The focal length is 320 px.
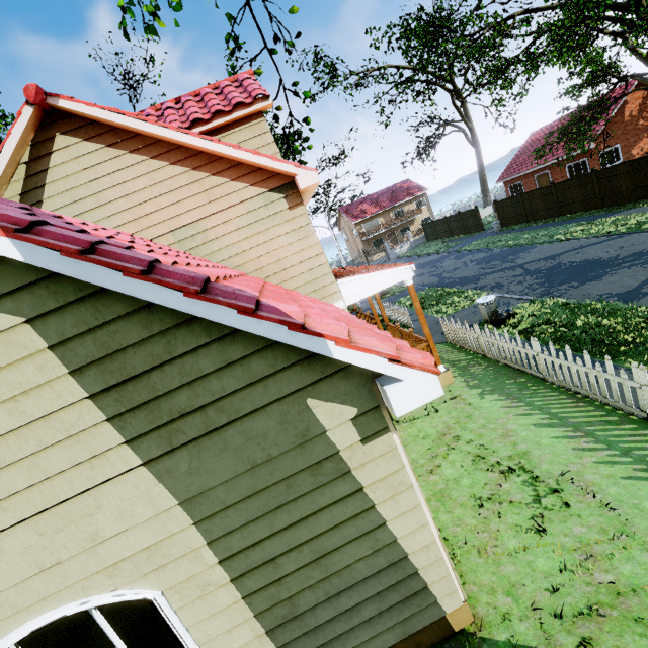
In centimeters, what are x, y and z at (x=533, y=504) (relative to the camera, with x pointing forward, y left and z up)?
(490, -316, -273)

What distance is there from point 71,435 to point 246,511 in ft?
5.56

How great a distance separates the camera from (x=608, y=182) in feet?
64.9

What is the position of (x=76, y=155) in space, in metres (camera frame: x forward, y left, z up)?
(6.66, 5.09, 3.47)

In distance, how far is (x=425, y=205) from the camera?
174 ft

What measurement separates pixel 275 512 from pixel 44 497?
6.65 ft

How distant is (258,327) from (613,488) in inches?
222

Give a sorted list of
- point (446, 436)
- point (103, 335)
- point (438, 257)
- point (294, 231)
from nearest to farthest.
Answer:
point (103, 335), point (446, 436), point (294, 231), point (438, 257)

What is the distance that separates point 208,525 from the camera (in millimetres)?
3092

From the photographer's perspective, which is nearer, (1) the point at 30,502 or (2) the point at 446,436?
(1) the point at 30,502

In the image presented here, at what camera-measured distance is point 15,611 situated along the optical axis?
2.90 metres

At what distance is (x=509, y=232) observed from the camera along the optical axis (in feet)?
86.5

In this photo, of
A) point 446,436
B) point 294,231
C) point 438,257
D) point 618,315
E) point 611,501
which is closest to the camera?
point 611,501

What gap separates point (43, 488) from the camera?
2.81 meters

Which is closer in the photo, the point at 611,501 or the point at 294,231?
the point at 611,501

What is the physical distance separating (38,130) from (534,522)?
441 inches

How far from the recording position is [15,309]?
8.39 ft

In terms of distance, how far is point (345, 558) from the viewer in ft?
11.2

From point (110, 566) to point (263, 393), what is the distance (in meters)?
2.14

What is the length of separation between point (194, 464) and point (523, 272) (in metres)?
17.3

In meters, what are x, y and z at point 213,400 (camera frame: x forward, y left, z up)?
(2.94, 1.01, -0.69)

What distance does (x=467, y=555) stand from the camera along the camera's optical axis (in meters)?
4.59
